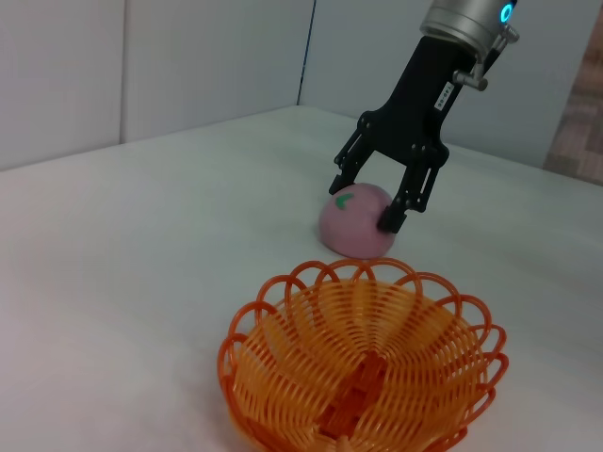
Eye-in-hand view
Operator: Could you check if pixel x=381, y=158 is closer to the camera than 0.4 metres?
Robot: No
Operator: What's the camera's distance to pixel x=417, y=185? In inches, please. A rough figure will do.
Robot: 17 inches
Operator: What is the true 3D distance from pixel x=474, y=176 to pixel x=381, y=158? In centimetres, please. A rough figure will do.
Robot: 11 centimetres
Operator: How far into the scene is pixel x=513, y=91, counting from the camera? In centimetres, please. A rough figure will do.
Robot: 78 centimetres
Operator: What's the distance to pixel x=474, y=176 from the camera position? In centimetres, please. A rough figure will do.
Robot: 70 centimetres
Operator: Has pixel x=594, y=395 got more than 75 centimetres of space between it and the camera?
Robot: No
